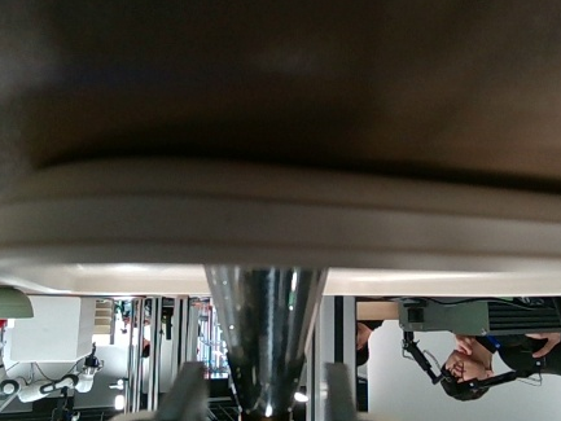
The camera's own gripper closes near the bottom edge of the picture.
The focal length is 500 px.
How far should you strafe to line up with the jigger (cm)? Format: JSON Count right as positive.
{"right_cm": 0.5}
How much do I need to move up or down, in my own frame, to center the gripper on the jigger (cm)? Format: JSON Use signs: + is up.
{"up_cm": 5.3}
Along the viewing direction, how far away is the jigger (cm)? Format: JSON
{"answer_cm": 9.3}
